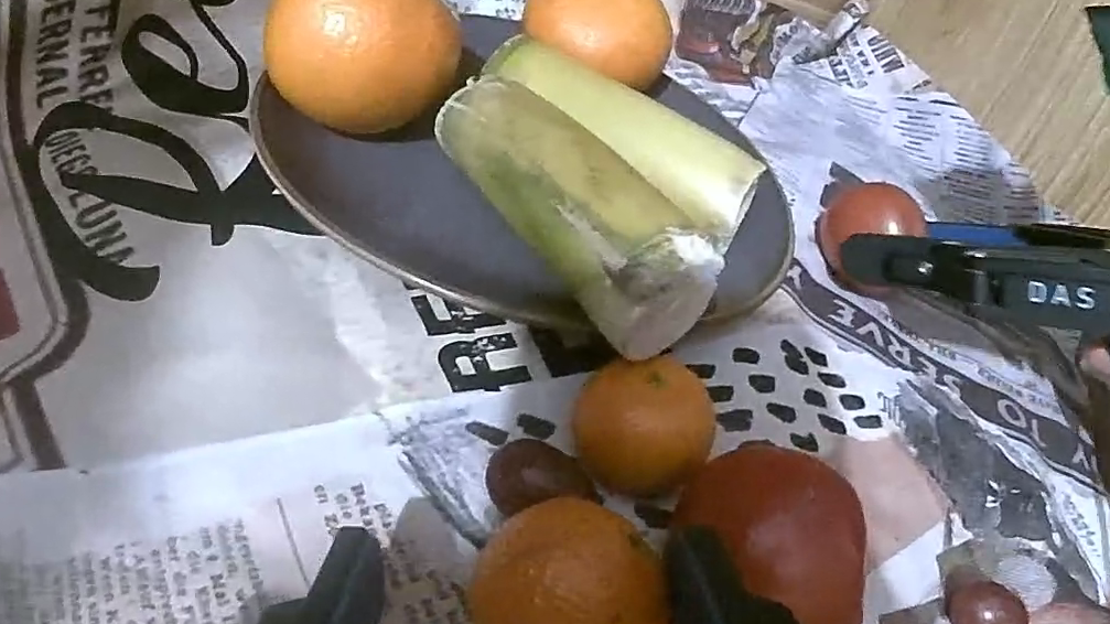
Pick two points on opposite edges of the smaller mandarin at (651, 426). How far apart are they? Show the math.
Actual size ≈ 3.4 cm
Endpoints: (573, 434), (716, 421)
Size in the image = √((716 − 573)² + (434 − 421)²) = 144 px
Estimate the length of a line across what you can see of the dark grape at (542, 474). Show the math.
Actual size ≈ 2.2 cm
Endpoints: (486, 489), (580, 465)
Size in the image = √((580 − 486)² + (489 − 465)²) = 97 px
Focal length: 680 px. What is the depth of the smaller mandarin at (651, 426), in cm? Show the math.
Distance from the camera = focal length × actual size / size in the image = 680 × 3.4 / 144 = 16.1 cm
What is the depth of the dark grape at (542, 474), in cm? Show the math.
Distance from the camera = focal length × actual size / size in the image = 680 × 2.2 / 97 = 15.4 cm
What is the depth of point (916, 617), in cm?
15.3
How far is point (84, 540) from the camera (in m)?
0.117
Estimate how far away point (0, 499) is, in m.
0.114
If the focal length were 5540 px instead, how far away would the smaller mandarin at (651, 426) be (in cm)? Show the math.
Distance from the camera = focal length × actual size / size in the image = 5540 × 3.4 / 144 = 130.8 cm
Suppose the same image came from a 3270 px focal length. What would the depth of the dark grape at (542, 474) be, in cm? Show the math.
Distance from the camera = focal length × actual size / size in the image = 3270 × 2.2 / 97 = 74.2 cm
